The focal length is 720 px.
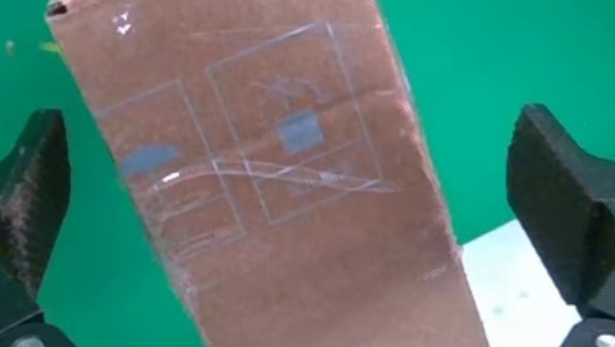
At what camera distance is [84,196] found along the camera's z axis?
398 millimetres

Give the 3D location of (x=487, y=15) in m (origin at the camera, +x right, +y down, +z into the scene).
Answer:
(0.102, -0.091, 0.412)

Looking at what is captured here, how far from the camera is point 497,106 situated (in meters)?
0.440

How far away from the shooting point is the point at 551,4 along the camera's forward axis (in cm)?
42.1

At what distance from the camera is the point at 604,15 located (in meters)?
0.433

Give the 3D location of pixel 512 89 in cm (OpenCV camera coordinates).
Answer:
(12.1, -5.1, 43.8)

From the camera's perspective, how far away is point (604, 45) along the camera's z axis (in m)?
0.442

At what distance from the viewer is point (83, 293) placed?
424mm

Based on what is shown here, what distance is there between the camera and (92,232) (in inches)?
16.11

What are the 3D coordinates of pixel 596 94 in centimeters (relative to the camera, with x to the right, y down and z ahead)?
(17.7, -5.0, 45.6)

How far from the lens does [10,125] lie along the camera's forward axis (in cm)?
37.3

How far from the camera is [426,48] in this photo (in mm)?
411
